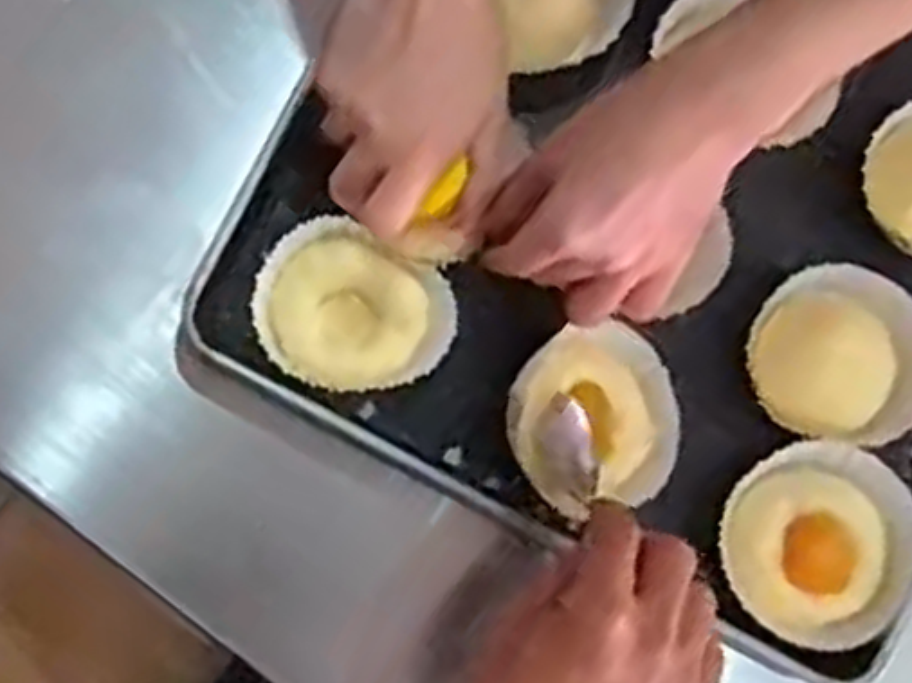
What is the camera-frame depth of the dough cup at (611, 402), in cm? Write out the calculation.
Edge pixels: (577, 326), (577, 521)
Actual span across the view ≈ 10.0 cm
Span in pixels = 521 − 326 = 195 px
Focal length ≈ 1260 px
Depth = focal length × actual span / span in pixels = 1260 × 10.0 / 195 = 64.6 cm
